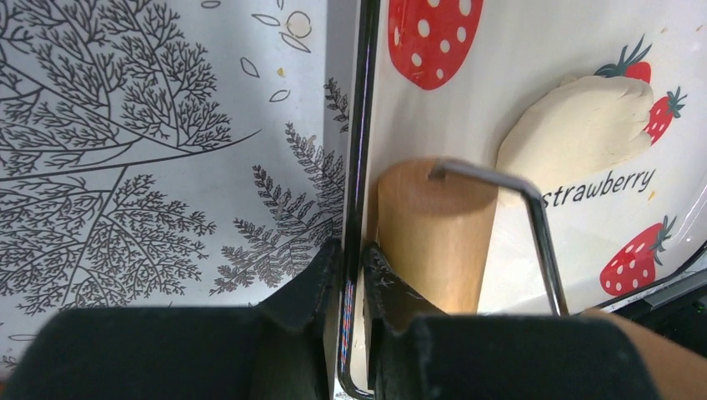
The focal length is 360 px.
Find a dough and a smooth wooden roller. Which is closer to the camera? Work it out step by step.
Dough: pixel (578, 133), depth: about 16.5 cm
Smooth wooden roller: pixel (435, 212), depth: about 11.2 cm
Comparison: 11.2 < 16.5
Answer: smooth wooden roller
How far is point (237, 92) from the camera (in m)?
0.106
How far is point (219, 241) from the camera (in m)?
0.126
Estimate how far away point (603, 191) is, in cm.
22.2
